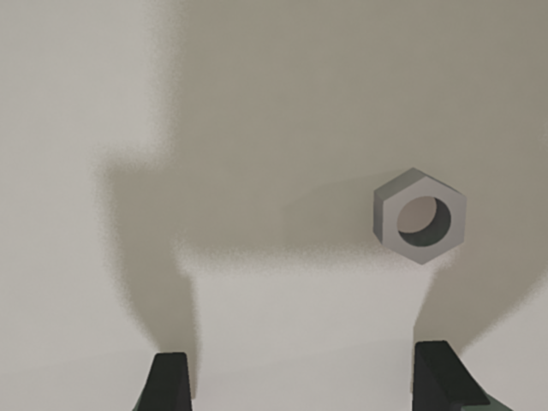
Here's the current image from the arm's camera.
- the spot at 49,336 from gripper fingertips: 2.8 inches.
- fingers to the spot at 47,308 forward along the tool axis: 0.2 inches.
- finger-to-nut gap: 2.1 inches.
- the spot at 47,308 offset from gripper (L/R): 2.8 inches to the left.
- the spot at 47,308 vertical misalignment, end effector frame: 0.8 inches up.
